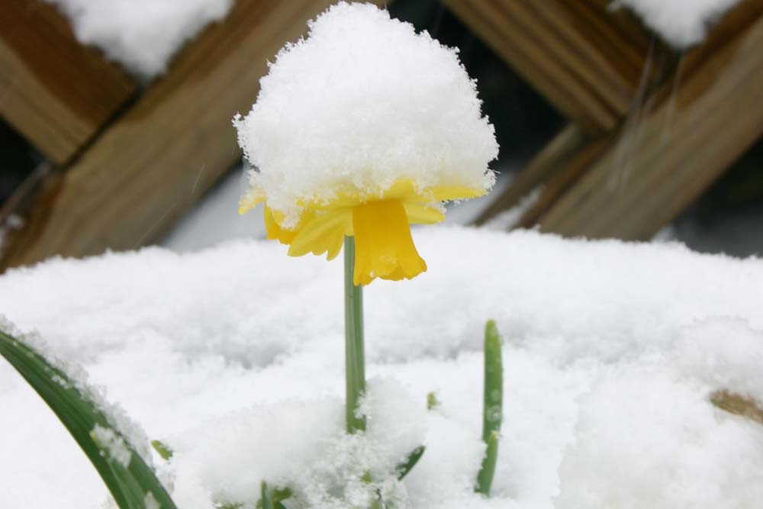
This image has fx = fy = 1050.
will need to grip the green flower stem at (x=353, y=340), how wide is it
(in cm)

0.5 cm

